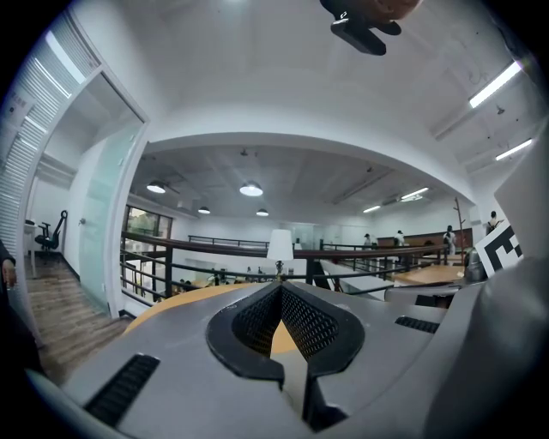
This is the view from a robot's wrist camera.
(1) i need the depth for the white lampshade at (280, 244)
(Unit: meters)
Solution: 0.708 meters
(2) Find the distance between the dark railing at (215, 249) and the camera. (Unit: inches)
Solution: 39.7 inches
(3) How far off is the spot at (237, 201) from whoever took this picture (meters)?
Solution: 5.851 meters
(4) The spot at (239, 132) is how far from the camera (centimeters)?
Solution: 115.4 centimeters
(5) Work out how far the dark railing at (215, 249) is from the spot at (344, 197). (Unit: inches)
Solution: 218.8 inches
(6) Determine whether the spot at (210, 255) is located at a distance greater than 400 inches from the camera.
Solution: nope
